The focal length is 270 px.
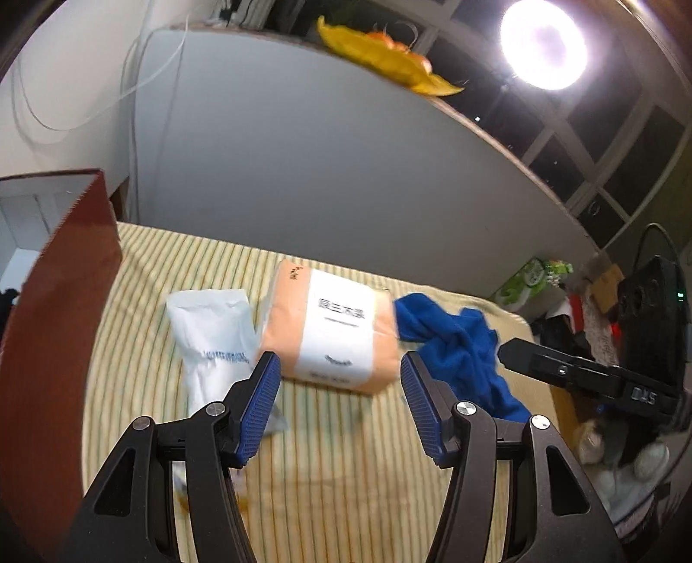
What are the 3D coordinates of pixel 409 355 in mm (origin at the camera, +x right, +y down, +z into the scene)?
(30, 29, 111)

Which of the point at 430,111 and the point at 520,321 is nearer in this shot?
the point at 430,111

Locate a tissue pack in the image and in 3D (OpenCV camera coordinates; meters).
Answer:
(331,331), at (-0.007, 0.031, 0.188)

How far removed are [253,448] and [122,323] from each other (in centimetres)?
17.8

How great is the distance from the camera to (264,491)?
140 mm

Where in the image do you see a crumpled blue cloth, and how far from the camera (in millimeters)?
(458,347), 247 millimeters

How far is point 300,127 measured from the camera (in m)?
0.402

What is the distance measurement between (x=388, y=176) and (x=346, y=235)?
0.573 ft

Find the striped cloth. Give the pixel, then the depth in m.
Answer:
[142, 303], 0.183 m

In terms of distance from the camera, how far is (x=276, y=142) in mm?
419

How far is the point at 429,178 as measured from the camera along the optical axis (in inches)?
19.54

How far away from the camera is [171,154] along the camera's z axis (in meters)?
0.400

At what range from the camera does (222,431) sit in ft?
0.225

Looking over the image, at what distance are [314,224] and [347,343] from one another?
0.432m

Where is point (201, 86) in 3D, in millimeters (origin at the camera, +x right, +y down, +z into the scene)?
(-236, -341, 310)

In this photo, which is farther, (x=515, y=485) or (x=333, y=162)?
(x=333, y=162)

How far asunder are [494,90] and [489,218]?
1.112ft

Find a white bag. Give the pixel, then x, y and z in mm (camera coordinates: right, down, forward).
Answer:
[212,334], at (-99, 36, 186)

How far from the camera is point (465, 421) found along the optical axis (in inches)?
2.62

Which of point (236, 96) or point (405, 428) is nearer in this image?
point (405, 428)

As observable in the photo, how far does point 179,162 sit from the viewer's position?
41.7 cm
